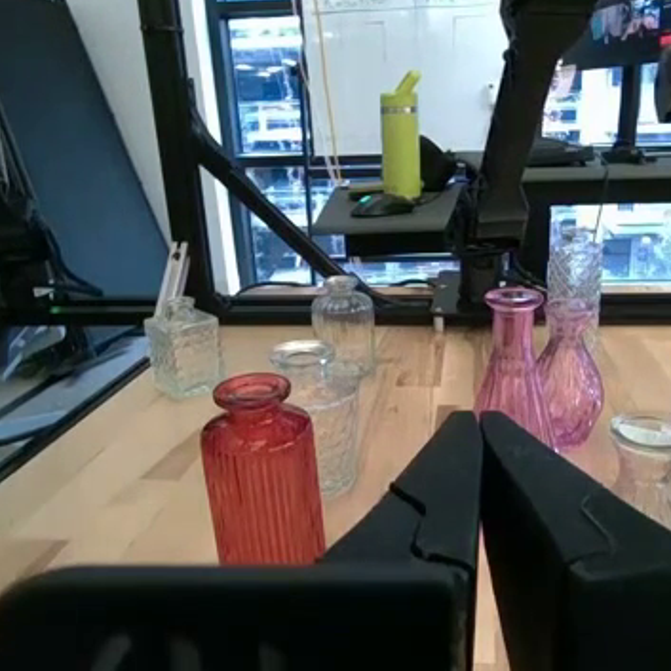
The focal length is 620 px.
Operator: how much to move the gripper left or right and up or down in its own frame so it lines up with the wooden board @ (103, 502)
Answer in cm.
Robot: 23.5 centimetres to the left, 20.7 centimetres down.
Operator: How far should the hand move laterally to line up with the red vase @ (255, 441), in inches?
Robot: 3.4 inches to the left.
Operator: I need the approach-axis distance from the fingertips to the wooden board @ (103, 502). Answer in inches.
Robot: 10.3 inches.
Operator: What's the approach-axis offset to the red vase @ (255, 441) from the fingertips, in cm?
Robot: 14.3 centimetres.
